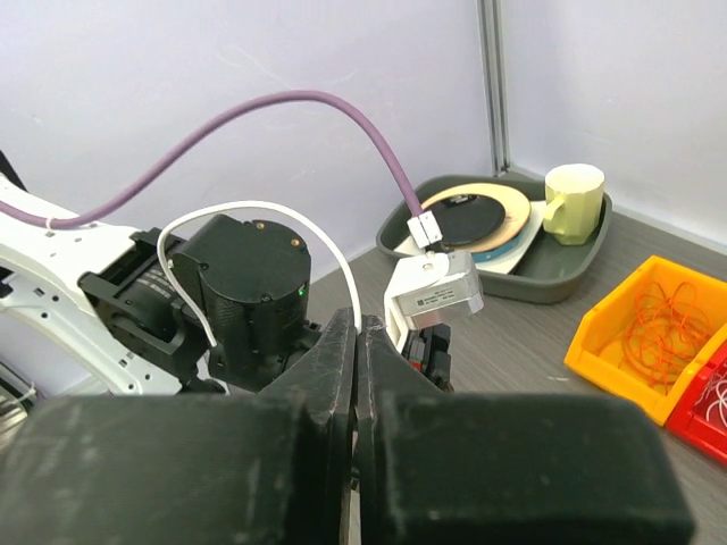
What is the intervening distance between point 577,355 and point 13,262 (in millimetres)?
562

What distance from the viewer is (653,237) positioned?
696mm

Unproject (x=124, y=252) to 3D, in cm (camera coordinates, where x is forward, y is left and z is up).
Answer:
(30.1, 16.4, 1.3)

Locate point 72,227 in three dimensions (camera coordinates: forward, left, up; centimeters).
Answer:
(32.2, 21.4, 3.2)

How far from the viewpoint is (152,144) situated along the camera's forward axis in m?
0.660

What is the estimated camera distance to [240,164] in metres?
0.738

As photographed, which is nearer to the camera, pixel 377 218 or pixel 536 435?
pixel 536 435

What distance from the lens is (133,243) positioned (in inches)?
12.09

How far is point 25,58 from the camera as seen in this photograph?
54.3 cm

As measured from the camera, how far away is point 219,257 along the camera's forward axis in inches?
9.06

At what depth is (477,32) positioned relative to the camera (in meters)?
0.835

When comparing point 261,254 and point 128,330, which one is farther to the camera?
point 128,330

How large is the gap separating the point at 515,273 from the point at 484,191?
0.581 feet

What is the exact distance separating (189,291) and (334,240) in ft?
2.154

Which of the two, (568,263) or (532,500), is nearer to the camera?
(532,500)

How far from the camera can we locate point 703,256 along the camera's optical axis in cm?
64.2

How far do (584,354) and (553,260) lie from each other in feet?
0.743

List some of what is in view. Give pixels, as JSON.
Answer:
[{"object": "white cable", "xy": [244, 206]}]
